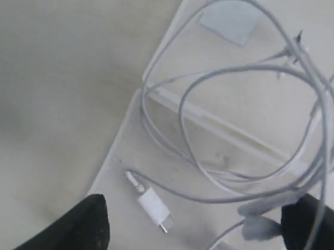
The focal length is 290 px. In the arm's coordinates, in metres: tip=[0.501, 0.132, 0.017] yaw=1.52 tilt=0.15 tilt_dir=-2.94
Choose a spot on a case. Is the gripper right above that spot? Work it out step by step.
Case: at (119, 237)
Going straight down, the gripper lands at: (193, 180)
Gap right in the picture ≈ -0.040 m
Gap up in the picture ≈ -0.034 m
Picture right, in the arm's axes = (cos(yaw), sin(yaw)) = (cos(1.52), sin(1.52)) = (0.051, 0.999)
Picture up, in the arm's axes = (-sin(yaw), cos(yaw)) = (-0.999, 0.051)
Move = gap right × picture right + gap up × picture up = -0.040 × (0.051, 0.999) + (-0.034) × (-0.999, 0.051) = (0.032, -0.042) m
New position = tip + move = (0.501, 0.132) + (0.032, -0.042) = (0.533, 0.090) m
Length of the move = √(0.032² + (-0.042)²) = 0.053 m
Lined up (within 0.02 m)? 0.053 ≥ 0.02, so no
